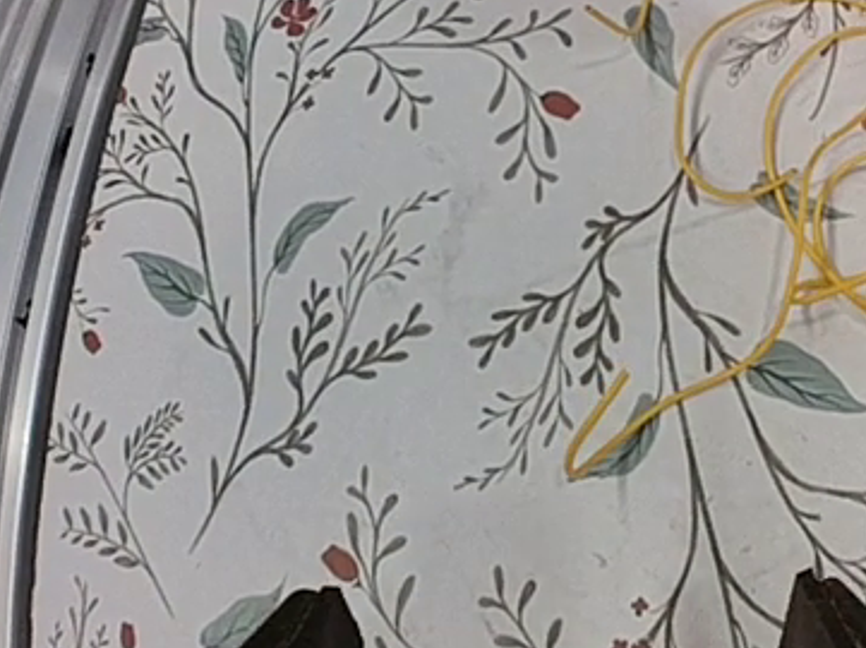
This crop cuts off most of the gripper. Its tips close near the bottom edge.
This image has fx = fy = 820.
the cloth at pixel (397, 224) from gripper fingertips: 5 inches
